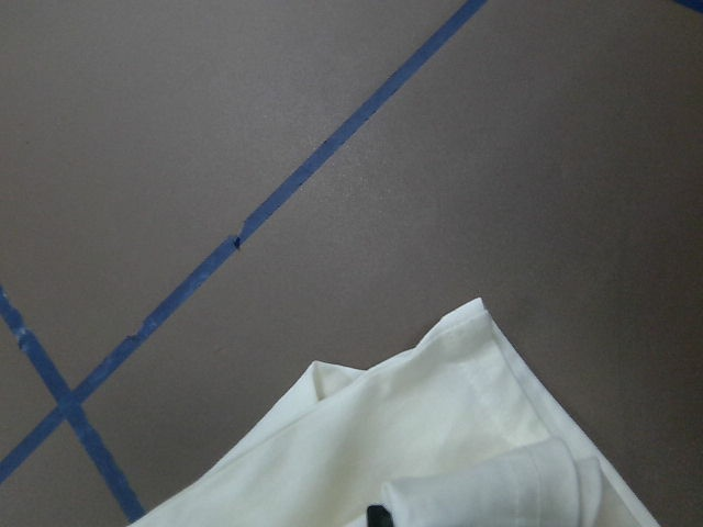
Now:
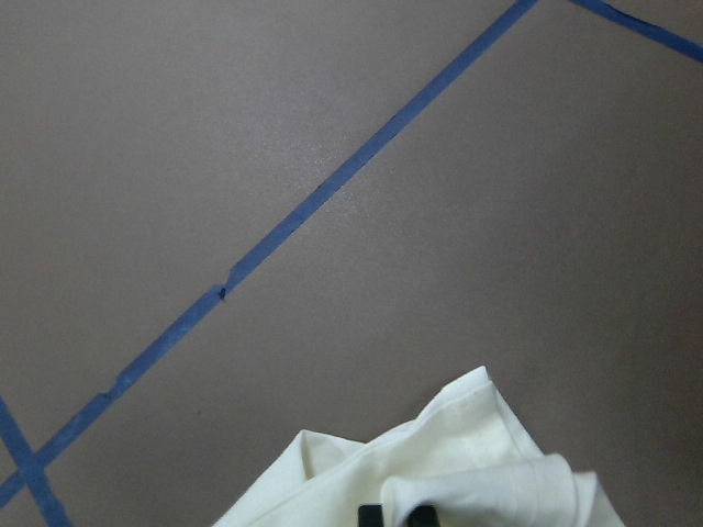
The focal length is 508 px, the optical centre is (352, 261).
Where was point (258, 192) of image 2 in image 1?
[268, 150]
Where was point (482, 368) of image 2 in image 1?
[478, 299]
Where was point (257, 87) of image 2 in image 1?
[264, 52]
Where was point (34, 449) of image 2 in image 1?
[71, 388]
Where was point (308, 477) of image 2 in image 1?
[319, 398]
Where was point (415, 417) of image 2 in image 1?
[416, 344]
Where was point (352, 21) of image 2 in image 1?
out of view
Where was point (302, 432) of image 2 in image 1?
[314, 362]
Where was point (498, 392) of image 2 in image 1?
[493, 321]
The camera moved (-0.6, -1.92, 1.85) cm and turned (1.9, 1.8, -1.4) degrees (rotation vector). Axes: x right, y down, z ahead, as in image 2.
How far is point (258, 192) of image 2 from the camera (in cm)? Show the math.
In image 1: (268, 150)
Lens distortion: small
Corrected for the turn = (268, 150) rotated by (-1.9, -1.8, 1.4) degrees = (255, 165)
Parallax in y = 165 - 192 = -27 px
Pixels from centre = 165 - 261 = -96 px
Depth = (focal length · move down - pixels from centre · move ahead) / parallax = (508 · (-1.92) - (-96) · 1.85) / (-27) = (-975.36 - (-177.6)) / (-27) = -797.76 / (-27) = 29.5 cm
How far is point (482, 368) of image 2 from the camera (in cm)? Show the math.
In image 1: (478, 299)
Lens distortion: small
Corrected for the turn = (478, 299) rotated by (-1.9, -1.8, 1.4) degrees = (460, 319)
Parallax in y = 319 - 368 = -49 px
Pixels from centre = 319 - 261 = 58 px
Depth = (focal length · move down - pixels from centre · move ahead) / parallax = (508 · (-1.92) - 58 · 1.85) / (-49) = (-975.36 - 107.3) / (-49) = -1082.66 / (-49) = 22.1 cm
